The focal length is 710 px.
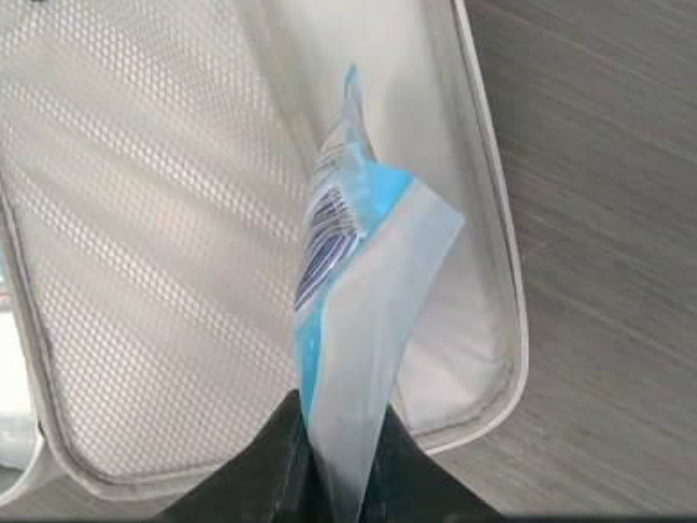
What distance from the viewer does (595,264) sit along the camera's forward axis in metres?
0.39

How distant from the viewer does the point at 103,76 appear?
30.8 centimetres

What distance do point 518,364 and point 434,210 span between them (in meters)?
0.18

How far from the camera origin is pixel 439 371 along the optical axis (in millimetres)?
285

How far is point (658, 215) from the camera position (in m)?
0.39

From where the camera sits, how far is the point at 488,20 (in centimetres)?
40.7

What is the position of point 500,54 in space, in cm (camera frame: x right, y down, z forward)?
(8.6, -11.5, 40.5)

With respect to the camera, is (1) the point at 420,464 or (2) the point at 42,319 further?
(2) the point at 42,319

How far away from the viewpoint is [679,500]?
1.239 ft

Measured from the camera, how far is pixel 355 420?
0.11 metres

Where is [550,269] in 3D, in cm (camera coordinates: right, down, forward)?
(11.3, 0.5, 39.4)

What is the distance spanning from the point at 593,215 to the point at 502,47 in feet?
0.35

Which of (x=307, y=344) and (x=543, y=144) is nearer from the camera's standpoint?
(x=307, y=344)

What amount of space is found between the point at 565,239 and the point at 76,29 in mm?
267

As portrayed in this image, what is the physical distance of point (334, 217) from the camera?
13.2 cm

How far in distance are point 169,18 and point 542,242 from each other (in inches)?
8.84

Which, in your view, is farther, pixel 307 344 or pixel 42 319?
pixel 42 319

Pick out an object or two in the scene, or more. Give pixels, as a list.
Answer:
- lid (142, 206)
